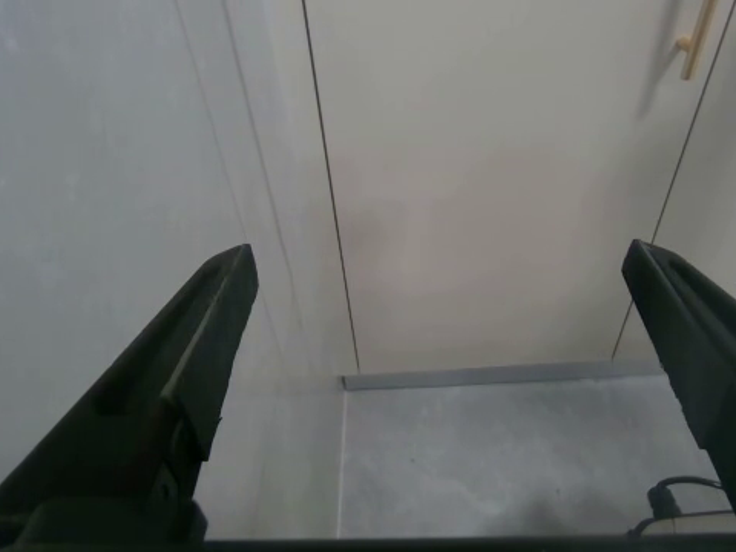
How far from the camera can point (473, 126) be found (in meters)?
0.512

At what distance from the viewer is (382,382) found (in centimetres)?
85.1

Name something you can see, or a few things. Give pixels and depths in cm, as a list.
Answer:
- floor (500,445): 78.5 cm

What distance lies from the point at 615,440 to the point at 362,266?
51.3 cm

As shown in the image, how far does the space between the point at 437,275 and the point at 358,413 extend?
0.317 meters

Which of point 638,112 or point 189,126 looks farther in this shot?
point 638,112

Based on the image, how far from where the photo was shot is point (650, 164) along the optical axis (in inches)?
21.19

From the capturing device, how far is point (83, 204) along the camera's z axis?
0.187 meters

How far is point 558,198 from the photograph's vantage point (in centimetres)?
56.9

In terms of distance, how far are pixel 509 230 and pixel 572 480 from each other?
41.5 centimetres

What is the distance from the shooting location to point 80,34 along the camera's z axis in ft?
0.610

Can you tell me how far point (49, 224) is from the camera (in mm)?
172

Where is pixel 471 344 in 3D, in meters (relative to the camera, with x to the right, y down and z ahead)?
(0.158, 0.103, 0.745)

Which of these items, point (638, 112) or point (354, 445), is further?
point (354, 445)

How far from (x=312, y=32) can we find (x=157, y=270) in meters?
0.310

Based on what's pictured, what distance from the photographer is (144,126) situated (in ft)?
0.738

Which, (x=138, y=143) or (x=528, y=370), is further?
(x=528, y=370)

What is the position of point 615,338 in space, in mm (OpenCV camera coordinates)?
(383, 96, 740)
